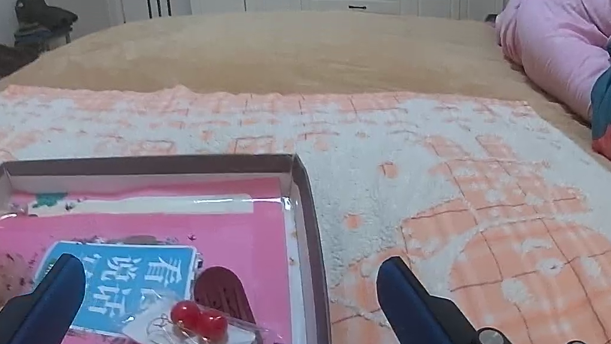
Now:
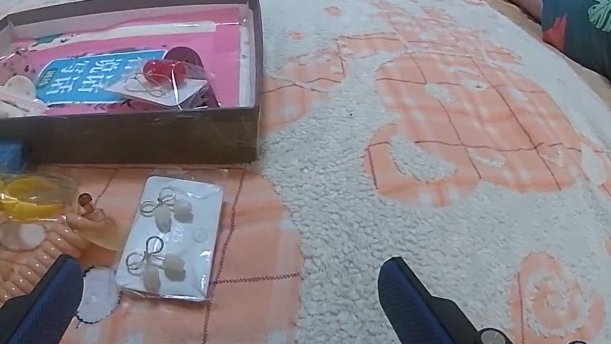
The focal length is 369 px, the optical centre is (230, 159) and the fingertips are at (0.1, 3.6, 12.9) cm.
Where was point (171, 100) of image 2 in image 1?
out of view
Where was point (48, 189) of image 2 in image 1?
out of view
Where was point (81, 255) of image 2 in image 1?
out of view
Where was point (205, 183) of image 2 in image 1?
out of view
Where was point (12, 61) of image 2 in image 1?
[9, 241]
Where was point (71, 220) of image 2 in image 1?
out of view
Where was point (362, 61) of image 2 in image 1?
[433, 261]
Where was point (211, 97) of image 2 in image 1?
out of view
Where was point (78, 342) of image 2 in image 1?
out of view
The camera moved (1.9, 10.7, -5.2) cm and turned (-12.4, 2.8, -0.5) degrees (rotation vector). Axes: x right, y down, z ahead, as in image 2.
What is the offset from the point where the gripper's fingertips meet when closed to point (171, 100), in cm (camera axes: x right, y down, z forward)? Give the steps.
Match in image 1: out of view, so can't triangulate
Depth ≈ 23.5 cm
Right of the camera = (x − centre x) × depth ÷ focal length = (171 − 230) × 23.5 ÷ 369 = -3.8 cm
Down from the camera = (y − centre y) × depth ÷ focal length = (100 − 159) × 23.5 ÷ 369 = -3.8 cm
Offset = (right, down, depth) − fingertips = (-3.8, -3.8, 23.5) − (0.1, 3.6, 12.9) = (-3.9, -7.4, 10.6) cm
Between the fingers? no
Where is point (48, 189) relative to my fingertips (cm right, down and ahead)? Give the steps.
Match in image 1: out of view, so can't triangulate
Depth ≈ 18.1 cm
Right of the camera ≈ -9.8 cm
Down from the camera ≈ 1.6 cm
Offset = (right, down, depth) − fingertips = (-9.8, 1.6, 18.1) − (0.1, 3.6, 12.9) = (-9.9, -2.0, 5.2) cm
Between the fingers? no
